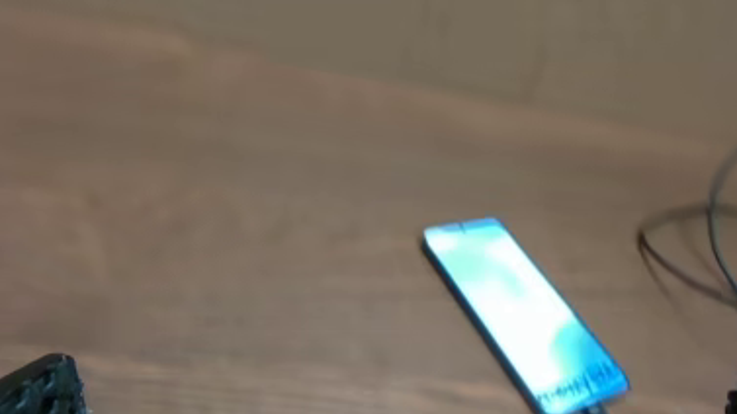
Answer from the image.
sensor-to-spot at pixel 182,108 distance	52.4 cm.
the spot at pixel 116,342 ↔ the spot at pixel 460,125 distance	38.2 cm.
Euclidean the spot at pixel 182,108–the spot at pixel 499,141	29.5 cm.
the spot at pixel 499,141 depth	61.4 cm.
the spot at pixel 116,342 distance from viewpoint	34.9 cm.
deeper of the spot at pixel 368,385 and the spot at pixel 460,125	The spot at pixel 460,125.
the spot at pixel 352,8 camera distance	61.8 cm.
